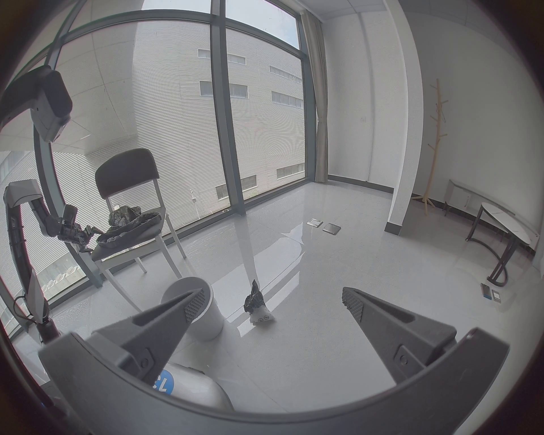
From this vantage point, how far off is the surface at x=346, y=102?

173.2 cm.

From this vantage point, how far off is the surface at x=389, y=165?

175.4 cm.

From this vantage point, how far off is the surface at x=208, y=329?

45.8 cm.

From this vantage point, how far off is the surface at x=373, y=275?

73.8 cm.

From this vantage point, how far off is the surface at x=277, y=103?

157.7 cm.

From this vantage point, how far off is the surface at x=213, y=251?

104.6 cm.

